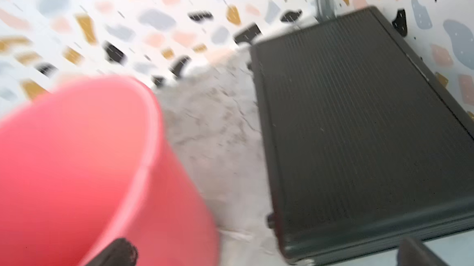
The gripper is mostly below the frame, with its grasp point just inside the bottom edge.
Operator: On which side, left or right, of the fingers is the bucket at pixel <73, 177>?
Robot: Left
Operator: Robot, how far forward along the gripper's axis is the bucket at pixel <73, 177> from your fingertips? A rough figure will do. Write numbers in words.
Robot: Seventeen centimetres
